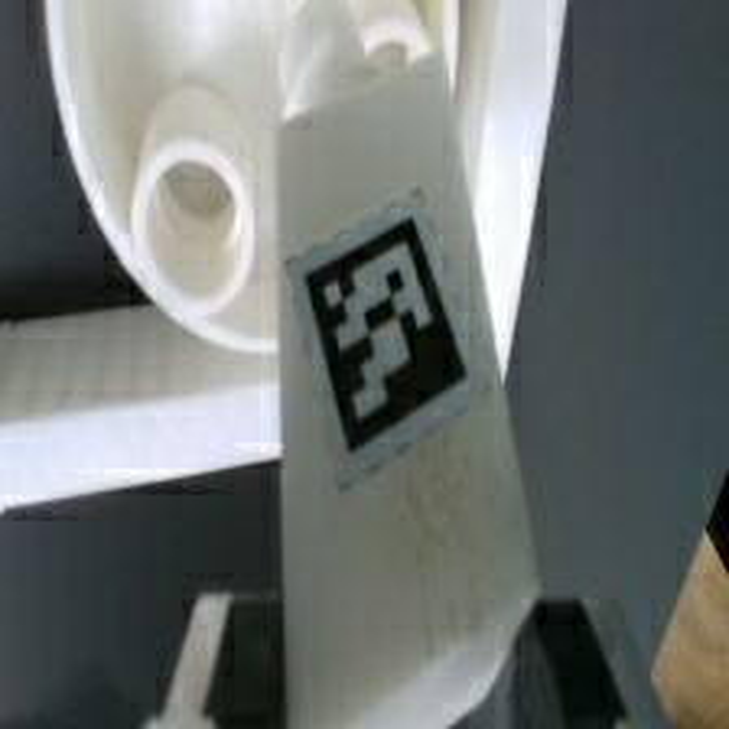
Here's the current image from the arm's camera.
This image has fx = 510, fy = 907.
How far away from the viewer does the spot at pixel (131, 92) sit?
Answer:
136 mm
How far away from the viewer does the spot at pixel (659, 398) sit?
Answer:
243 mm
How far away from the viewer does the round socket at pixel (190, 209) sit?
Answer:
152 mm
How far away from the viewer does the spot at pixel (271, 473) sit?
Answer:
218 mm
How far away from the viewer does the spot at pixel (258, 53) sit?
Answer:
141 mm
